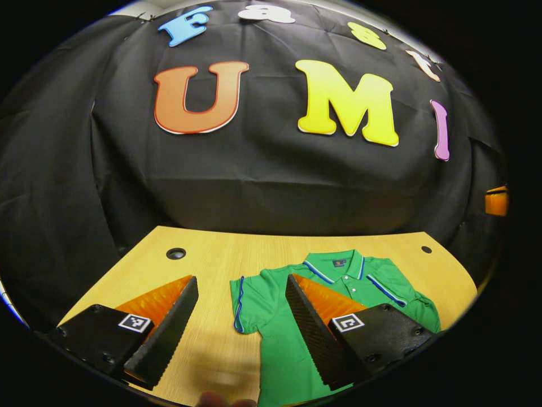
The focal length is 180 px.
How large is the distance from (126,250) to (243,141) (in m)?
0.63

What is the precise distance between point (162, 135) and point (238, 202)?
0.33 metres

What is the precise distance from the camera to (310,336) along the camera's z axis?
0.08 meters

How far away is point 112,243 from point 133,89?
0.64 meters

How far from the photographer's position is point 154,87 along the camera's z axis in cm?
38.2

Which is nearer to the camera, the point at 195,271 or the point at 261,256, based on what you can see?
the point at 195,271

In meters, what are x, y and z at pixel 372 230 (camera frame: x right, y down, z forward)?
(0.371, 0.105, 0.571)

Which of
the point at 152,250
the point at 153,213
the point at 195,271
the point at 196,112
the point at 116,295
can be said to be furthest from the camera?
the point at 153,213

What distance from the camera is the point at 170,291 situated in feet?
0.33

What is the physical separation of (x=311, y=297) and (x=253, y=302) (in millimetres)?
226

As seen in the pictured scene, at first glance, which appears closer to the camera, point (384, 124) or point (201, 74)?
point (201, 74)

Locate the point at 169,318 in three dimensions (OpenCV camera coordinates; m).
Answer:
(-0.054, 0.075, 0.070)

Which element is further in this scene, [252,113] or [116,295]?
[252,113]

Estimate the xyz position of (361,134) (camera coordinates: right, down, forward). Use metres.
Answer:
(0.282, -0.232, 0.462)

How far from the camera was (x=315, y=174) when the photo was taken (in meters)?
0.50

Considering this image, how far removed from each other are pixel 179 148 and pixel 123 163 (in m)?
0.20

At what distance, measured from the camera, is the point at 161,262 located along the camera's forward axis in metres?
0.35

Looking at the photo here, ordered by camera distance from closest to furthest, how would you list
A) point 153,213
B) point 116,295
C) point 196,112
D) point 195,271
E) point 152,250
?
point 116,295
point 195,271
point 152,250
point 196,112
point 153,213

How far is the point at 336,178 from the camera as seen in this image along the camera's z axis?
501 mm

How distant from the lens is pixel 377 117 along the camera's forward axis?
17.36 inches

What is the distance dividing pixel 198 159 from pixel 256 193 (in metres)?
0.20

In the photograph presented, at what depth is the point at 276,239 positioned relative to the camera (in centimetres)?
52.3

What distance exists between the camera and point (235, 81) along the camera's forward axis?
41.5 cm
